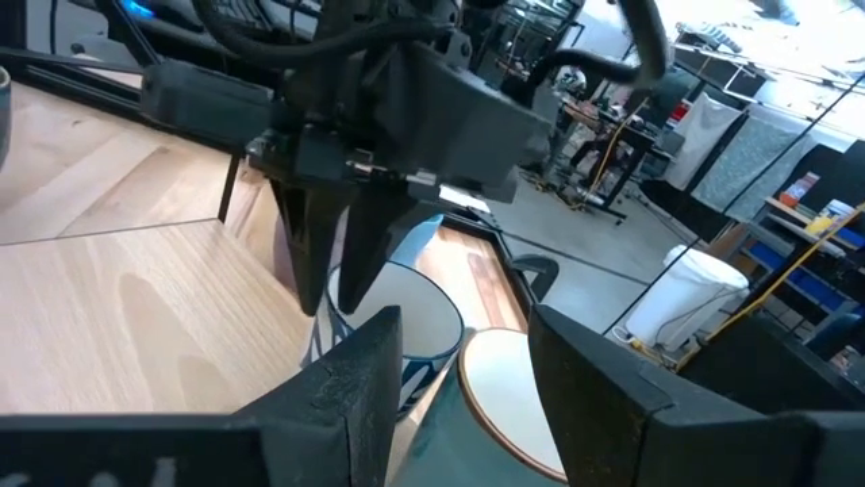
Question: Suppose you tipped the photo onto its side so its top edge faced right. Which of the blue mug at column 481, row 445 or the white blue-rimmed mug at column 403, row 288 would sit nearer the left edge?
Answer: the blue mug

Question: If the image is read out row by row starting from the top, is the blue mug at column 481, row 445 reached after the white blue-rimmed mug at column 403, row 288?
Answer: yes

